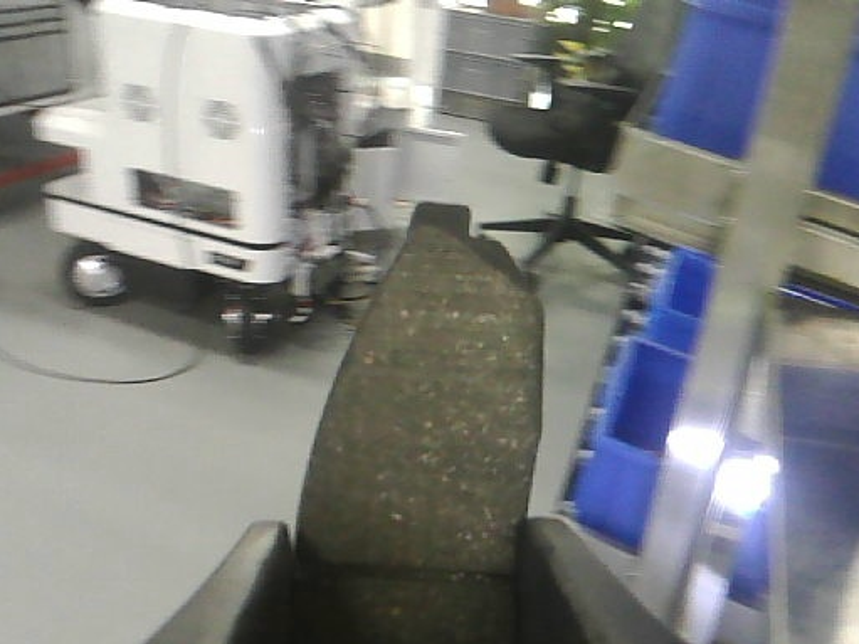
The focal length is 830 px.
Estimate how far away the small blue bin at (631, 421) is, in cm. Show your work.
True size: about 28.5 cm
Edges: (602, 532), (652, 344)
Size in pixels = sqrt((652 - 602)^2 + (532 - 344)^2) = 195 px
Distance from the camera = focal length * true size / size in pixels = 830 * 28.5 / 195 = 121.3 cm
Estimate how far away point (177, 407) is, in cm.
202.5
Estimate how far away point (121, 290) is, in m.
2.434
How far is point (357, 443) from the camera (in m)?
0.117
